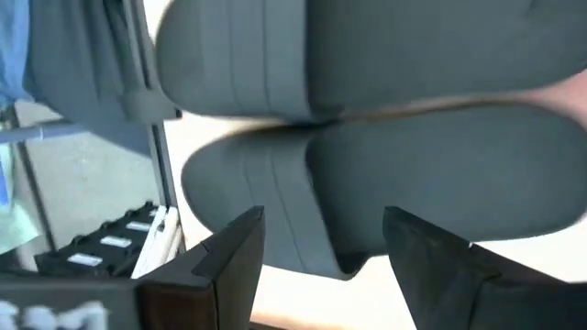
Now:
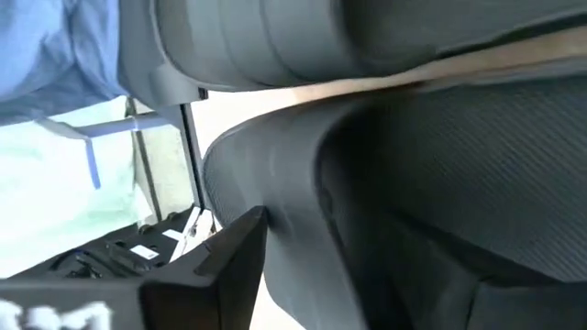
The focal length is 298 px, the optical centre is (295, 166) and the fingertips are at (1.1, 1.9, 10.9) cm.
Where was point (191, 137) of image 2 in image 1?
[161, 150]
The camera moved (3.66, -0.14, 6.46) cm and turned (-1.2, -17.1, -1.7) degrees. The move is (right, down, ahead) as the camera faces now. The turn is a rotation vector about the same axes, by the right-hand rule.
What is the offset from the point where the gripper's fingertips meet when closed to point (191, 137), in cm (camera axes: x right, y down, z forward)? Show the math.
Same point in image 1: (161, 150)
Lens distortion: small
With the camera's turn undone = (161, 150) rotated by (1.2, 17.1, 1.7) degrees = (258, 143)
Disparity in x = 258 - 191 = 67 px
Pixels from centre = 258 - 295 = -37 px
Depth = (focal length * move right - pixels from centre * move ahead) / disparity = (298 * 3.66 - (-37) * 6.46) / 67 = (1090.68 - (-239.02)) / 67 = 1329.7 / 67 = 19.8 cm
Right of the camera = (x - centre x) * depth / focal length = (191 - 295) * 19.8 / 298 = -6.9 cm
Down from the camera = (y - centre y) * depth / focal length = (137 - 166) * 19.8 / 298 = -1.9 cm
From the fingertips = (right, down, depth) - fingertips = (-6.9, -1.9, 19.8) - (1.1, 1.9, 10.9) = (-8.0, -3.8, 8.9) cm
Between the fingers? no
